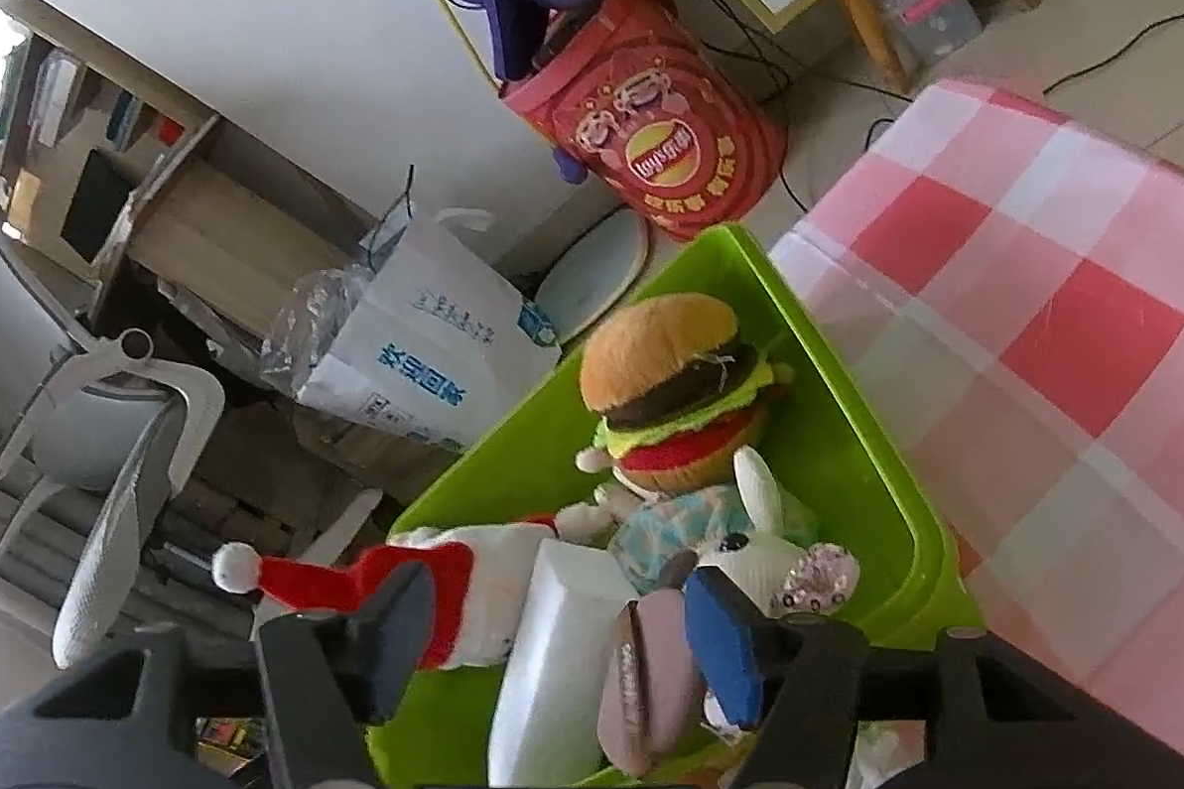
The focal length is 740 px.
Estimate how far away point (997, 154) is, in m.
0.273
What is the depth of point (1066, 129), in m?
0.245
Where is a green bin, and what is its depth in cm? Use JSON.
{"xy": [823, 448], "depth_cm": 26.9}
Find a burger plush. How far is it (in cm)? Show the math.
Position in the image: (674, 385)
Endpoints: (624, 481), (720, 301)
Apparent size = sqrt((720 - 624)^2 + (481 - 301)^2) = 204 px
Real size ≈ 8.1 cm
Depth = focal length * real size / apparent size = 740 * 8.1 / 204 = 29.4 cm
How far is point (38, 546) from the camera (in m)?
1.302
